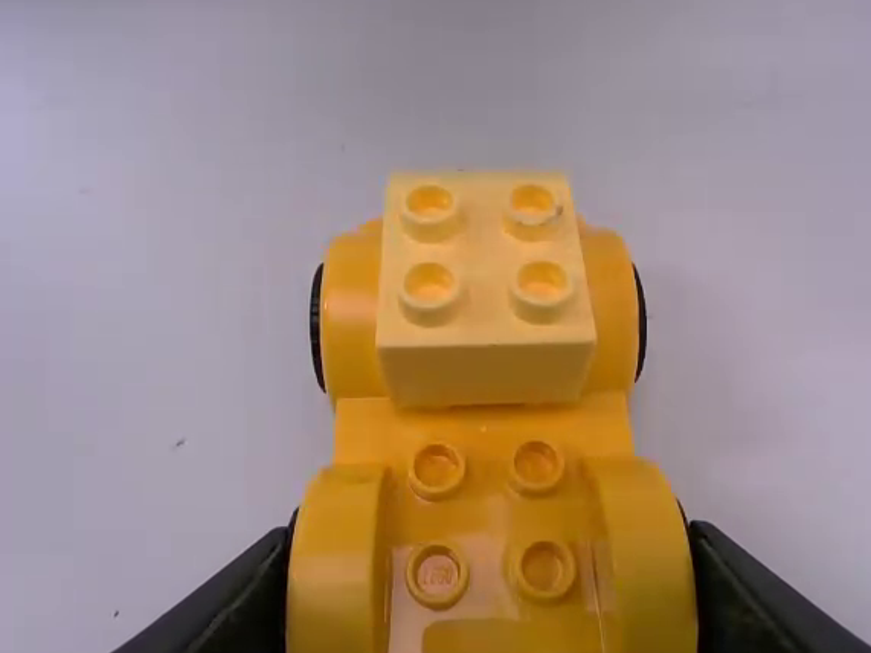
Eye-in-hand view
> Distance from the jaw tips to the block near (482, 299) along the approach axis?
0.5 in or so.
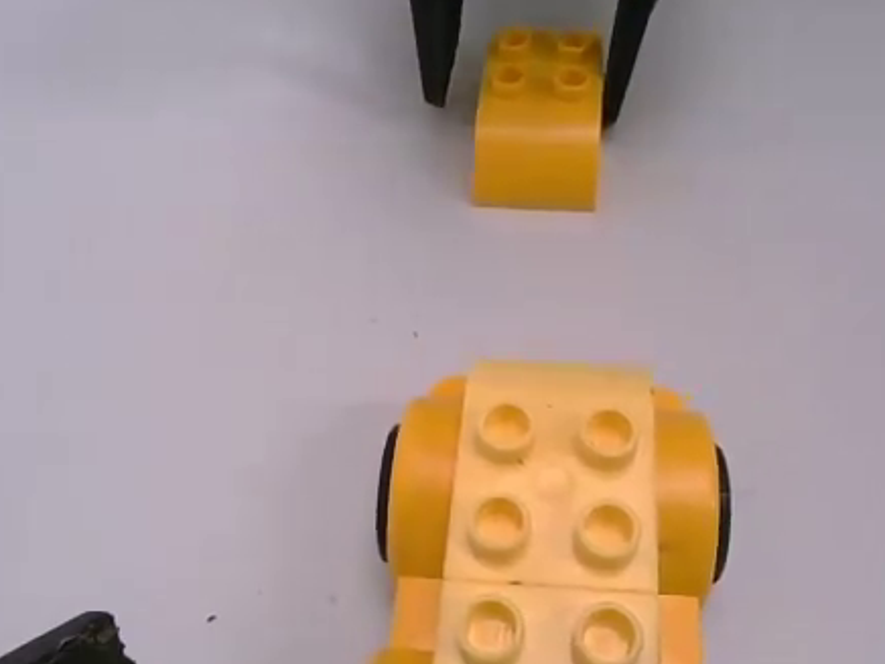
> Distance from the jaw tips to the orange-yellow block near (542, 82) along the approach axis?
5.8 in or so.
